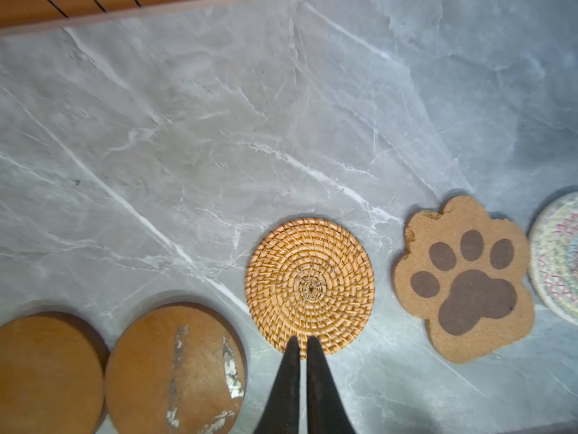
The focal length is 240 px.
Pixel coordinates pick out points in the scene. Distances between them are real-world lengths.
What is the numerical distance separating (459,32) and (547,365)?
282mm

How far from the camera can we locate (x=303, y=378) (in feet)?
0.66

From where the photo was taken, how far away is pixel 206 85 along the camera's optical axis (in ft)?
0.73

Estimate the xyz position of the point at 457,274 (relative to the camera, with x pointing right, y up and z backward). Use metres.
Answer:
(0.140, -0.044, -0.194)

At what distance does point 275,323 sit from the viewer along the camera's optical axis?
0.20 metres

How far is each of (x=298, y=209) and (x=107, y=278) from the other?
0.17 meters

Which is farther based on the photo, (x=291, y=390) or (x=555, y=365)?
(x=555, y=365)

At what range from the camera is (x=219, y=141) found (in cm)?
21.8

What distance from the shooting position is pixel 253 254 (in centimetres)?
20.4

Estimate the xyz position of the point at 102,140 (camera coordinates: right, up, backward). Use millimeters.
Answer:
(-162, 63, -223)

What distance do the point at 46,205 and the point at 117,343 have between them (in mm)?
127

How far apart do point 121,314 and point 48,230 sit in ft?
0.30

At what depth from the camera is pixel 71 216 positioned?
8.66 inches

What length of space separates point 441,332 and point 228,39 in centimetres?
30.0

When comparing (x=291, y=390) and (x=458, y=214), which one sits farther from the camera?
(x=458, y=214)

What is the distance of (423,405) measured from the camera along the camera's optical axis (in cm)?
19.7

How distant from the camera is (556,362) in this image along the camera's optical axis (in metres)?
0.19

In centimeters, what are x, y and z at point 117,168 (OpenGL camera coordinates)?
(-14.8, 4.0, -22.1)

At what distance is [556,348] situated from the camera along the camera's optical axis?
7.60 inches

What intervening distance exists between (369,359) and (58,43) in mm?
378
